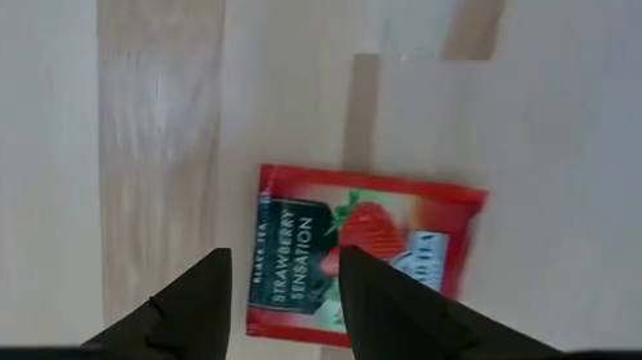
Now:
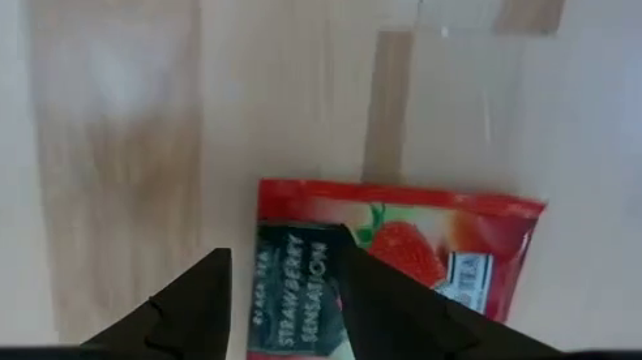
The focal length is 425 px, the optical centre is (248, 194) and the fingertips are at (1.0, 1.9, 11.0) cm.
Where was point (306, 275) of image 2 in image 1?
[295, 243]
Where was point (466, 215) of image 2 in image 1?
[424, 200]
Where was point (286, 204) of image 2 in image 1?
[281, 184]
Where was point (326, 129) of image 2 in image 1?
[314, 127]
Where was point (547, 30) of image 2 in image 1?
[484, 57]
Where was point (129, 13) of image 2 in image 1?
[173, 40]
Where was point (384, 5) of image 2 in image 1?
[357, 35]
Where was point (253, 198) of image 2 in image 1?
[256, 181]
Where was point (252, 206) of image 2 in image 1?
[255, 188]
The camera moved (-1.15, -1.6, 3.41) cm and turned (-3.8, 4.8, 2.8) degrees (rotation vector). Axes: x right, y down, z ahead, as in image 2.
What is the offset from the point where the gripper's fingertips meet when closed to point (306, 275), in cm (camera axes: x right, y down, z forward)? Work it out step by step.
In image 1: (295, 243)
Lens distortion: small
Corrected for the turn = (295, 243) rotated by (3.8, -4.8, -2.8) degrees = (261, 213)
Parallax in y = 213 - 275 = -62 px
Pixels from centre = 213 - 194 = 19 px
Depth = (focal length × move down - pixels from centre × move ahead) / parallax = (425 × (-1.6) - 19 × 3.41) / (-62) = (-680 - 64.79) / (-62) = -744.79 / (-62) = 12.0 cm
Right of the camera = (x - centre x) × depth / focal length = (306 - 248) × 12.0 / 425 = 1.6 cm
Down from the camera = (y - centre y) × depth / focal length = (275 - 194) × 12.0 / 425 = 2.3 cm
From the fingertips = (right, down, depth) - fingertips = (1.6, 2.3, 12.0) - (1.0, 1.9, 11.0) = (0.6, 0.4, 1.0) cm
Would closing now pinch that exact spot? maybe
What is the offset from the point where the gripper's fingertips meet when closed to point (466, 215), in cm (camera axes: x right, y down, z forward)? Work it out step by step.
In image 1: (424, 200)
Lens distortion: small
Corrected for the turn = (424, 200) rotated by (3.8, -4.8, -2.8) degrees = (383, 165)
Parallax in x = 383 - 466 = -83 px
Pixels from centre = 383 - 248 = 135 px
Depth = (focal length × move right - pixels from centre × move ahead) / parallax = (425 × (-1.15) - 135 × 3.41) / (-83) = (-488.75 - 460.35) / (-83) = -949.1 / (-83) = 11.4 cm
Right of the camera = (x - centre x) × depth / focal length = (466 - 248) × 11.4 / 425 = 5.8 cm
Down from the camera = (y - centre y) × depth / focal length = (215 - 194) × 11.4 / 425 = 0.6 cm
From the fingertips = (right, down, depth) - fingertips = (5.8, 0.6, 11.4) - (1.0, 1.9, 11.0) = (4.8, -1.3, 0.4) cm
Would closing now pinch that exact spot? maybe
